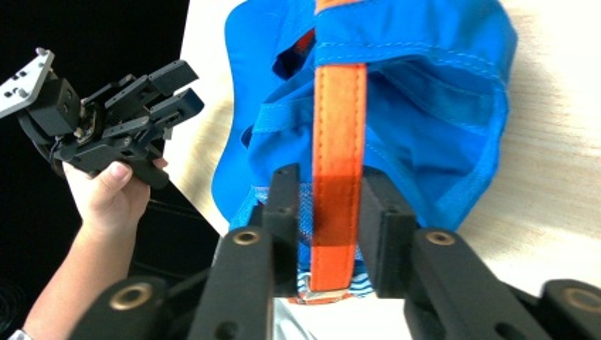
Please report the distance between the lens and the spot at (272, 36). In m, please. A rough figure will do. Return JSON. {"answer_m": 0.24}
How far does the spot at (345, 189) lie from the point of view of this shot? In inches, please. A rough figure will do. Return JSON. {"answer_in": 4}
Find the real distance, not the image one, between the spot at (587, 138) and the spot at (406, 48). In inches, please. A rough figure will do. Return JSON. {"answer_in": 3}
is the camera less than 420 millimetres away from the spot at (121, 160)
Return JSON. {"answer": true}
